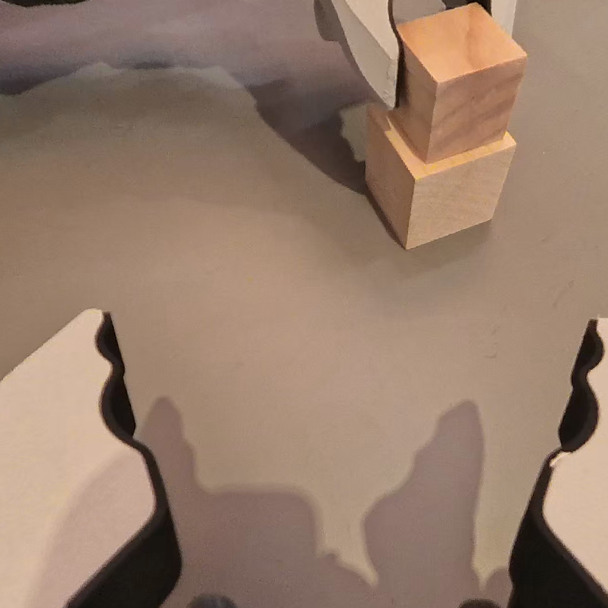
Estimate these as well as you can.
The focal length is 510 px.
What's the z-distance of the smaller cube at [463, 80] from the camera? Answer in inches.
Roughly 7.6 inches from the viewpoint.
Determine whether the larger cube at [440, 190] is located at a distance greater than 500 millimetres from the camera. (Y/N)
N
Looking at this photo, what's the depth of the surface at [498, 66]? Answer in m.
It's about 0.194 metres away.
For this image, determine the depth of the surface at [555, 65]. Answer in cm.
Roughly 32.4 centimetres.
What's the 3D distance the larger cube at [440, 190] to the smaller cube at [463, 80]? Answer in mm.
Somewhere around 50 millimetres.
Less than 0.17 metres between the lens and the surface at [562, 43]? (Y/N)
N
